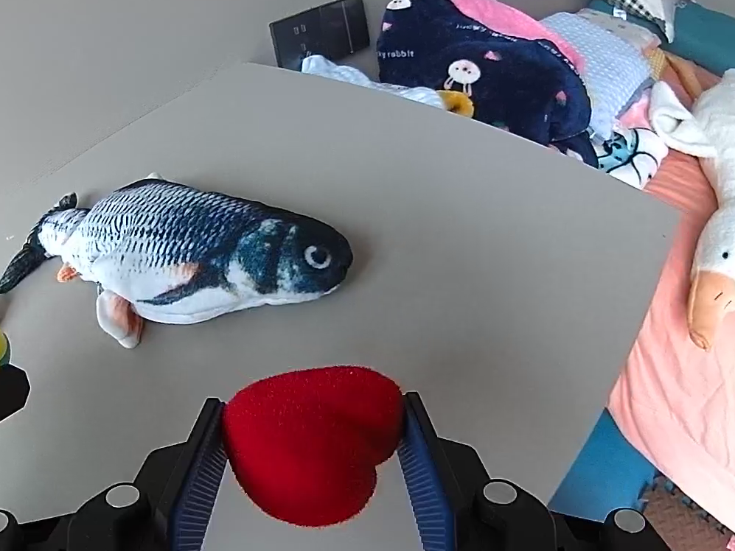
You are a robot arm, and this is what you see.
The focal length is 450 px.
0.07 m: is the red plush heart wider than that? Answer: No
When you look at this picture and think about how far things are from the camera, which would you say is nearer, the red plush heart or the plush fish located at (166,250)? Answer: The red plush heart
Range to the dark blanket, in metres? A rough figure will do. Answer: 0.44 m
